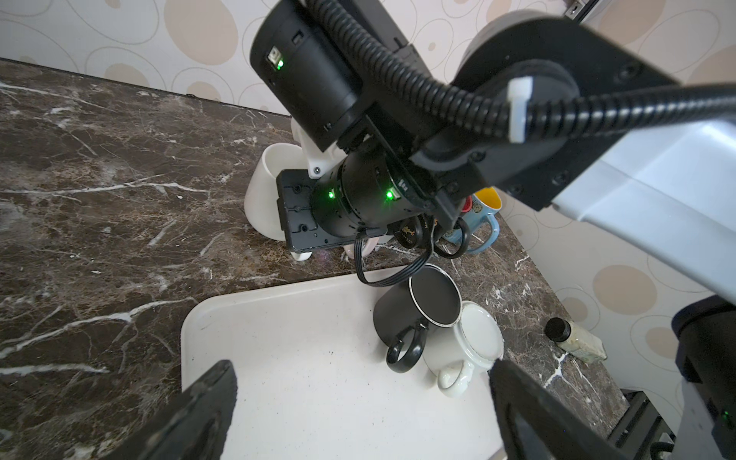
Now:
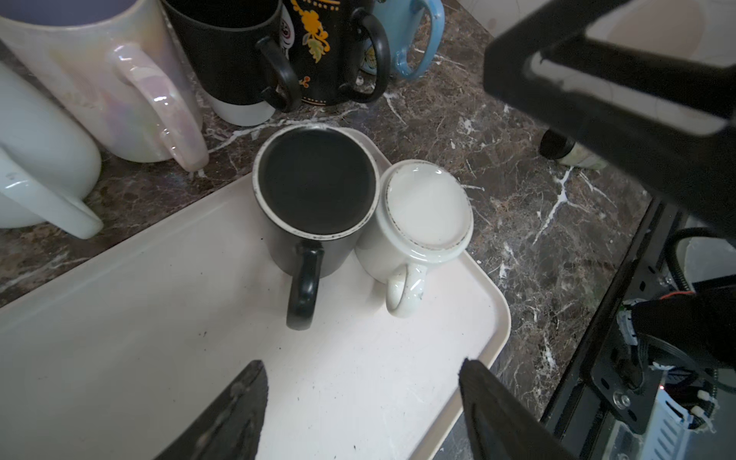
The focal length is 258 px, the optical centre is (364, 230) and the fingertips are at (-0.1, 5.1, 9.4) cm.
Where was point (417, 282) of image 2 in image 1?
[467, 374]
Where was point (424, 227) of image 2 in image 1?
[477, 342]
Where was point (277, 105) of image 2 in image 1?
[397, 240]
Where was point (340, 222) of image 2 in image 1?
[441, 319]
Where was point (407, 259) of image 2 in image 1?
[464, 357]
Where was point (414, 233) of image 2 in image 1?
[472, 343]
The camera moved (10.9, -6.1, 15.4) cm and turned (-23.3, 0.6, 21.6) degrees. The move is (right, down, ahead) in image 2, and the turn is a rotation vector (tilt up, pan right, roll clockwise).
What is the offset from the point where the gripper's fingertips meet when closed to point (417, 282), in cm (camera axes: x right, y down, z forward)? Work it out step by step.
In image 1: (467, 374)
Lens distortion: small, but non-square pixels can throw off triangulation
Depth ≈ 18.3 cm
Right of the camera ≈ 3.7 cm
Down from the camera ≈ 3.4 cm
Offset = (right, down, depth) - fingertips = (3.7, 3.4, 18.3) - (-0.1, 5.1, 9.4) = (3.8, -1.7, 8.9) cm
Between the fingers? no
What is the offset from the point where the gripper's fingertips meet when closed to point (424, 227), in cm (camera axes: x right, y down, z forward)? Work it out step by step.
In image 1: (477, 342)
Lens distortion: small
Corrected for the turn = (477, 342) rotated by (23.3, -0.6, -21.6) degrees = (480, 188)
Shift in x = 480 - 424 = 56 px
Pixels from centre = 480 - 364 = 116 px
Depth = (focal length * move right - pixels from centre * move ahead) / shift = (258 * 10.9 - 116 * 15.4) / 56 = (2812.2 - 1786.4) / 56 = 1025.8 / 56 = 18.3 cm
Right of the camera = (x - centre x) * depth / focal length = (424 - 364) * 18.3 / 258 = 4.3 cm
Down from the camera = (y - centre y) * depth / focal length = (227 - 230) * 18.3 / 258 = -0.2 cm
Offset = (right, down, depth) - fingertips = (4.3, -0.2, 18.3) - (-0.1, 5.1, 9.4) = (4.4, -5.3, 8.9) cm
Between the fingers? no
